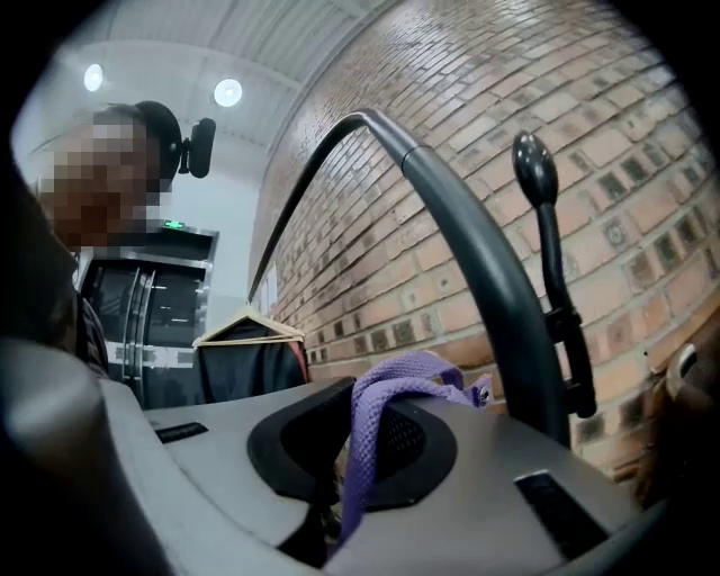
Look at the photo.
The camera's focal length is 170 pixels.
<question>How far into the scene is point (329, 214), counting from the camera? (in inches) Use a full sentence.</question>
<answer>The depth of point (329, 214) is 26.2 in.</answer>
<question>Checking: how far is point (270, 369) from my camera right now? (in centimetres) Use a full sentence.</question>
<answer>Point (270, 369) has a depth from the camera of 61.9 cm.</answer>
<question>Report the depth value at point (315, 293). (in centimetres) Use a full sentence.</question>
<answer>The range from the camera to point (315, 293) is 67.4 cm.</answer>
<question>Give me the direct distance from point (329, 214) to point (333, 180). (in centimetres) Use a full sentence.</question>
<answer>Point (329, 214) and point (333, 180) sit about 17.3 cm from each other.</answer>
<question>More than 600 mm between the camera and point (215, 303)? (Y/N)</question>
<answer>Y</answer>
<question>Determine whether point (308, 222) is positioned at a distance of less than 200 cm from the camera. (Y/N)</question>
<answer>Y</answer>
